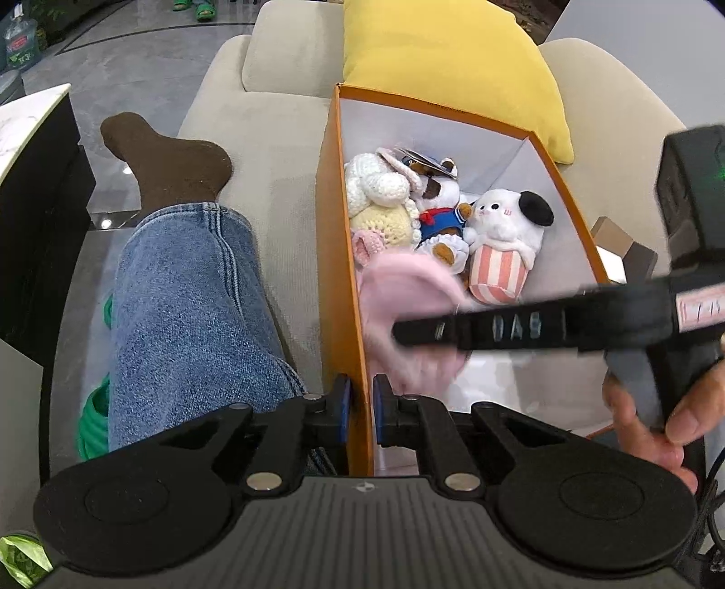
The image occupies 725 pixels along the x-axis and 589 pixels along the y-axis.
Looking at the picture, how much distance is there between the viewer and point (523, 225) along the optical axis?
276mm

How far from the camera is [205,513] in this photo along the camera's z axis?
0.047m

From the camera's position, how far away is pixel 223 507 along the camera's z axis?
4.9cm

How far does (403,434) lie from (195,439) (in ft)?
0.199

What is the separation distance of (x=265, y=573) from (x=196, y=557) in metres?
0.011

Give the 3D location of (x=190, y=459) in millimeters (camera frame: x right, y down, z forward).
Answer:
(-38, 34, 62)

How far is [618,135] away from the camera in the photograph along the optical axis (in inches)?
15.74

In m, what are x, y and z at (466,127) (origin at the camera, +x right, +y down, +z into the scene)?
(0.101, -0.175, 0.295)

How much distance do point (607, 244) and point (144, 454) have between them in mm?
570

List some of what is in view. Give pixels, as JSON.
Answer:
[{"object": "yellow cushion", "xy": [449, 64]}, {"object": "orange box", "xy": [338, 254]}]

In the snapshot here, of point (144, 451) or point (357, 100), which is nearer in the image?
point (144, 451)

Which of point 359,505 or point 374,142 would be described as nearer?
point 359,505

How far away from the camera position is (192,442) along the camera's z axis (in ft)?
0.250

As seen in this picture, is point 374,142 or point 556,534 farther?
point 374,142

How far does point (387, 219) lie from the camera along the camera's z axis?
276mm

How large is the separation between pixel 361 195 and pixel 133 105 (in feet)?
3.905

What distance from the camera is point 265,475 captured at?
6.2 cm

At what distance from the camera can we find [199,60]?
3.463 ft
